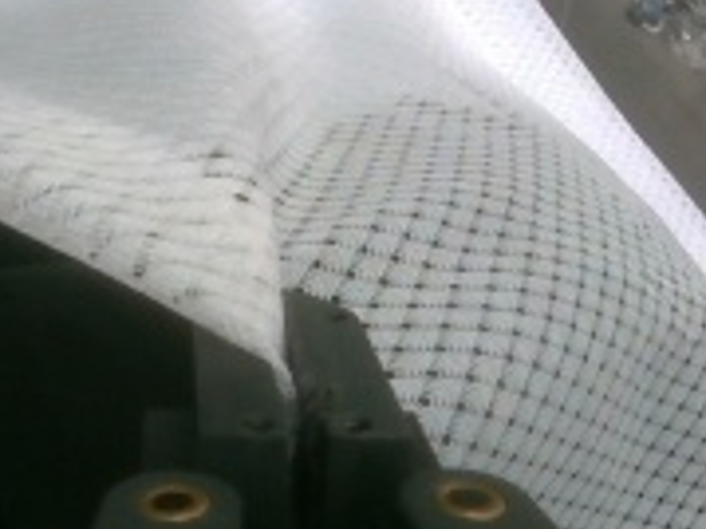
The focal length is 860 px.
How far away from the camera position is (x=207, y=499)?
7.0 cm

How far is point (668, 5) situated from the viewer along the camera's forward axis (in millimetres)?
2381

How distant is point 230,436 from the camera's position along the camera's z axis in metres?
0.079

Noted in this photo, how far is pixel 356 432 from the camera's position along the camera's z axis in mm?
81

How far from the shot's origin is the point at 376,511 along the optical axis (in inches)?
3.11

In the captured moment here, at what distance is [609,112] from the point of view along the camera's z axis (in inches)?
16.93

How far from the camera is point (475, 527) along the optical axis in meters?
0.070

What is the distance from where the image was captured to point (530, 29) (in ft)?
1.428

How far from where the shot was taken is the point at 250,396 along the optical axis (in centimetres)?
8.7
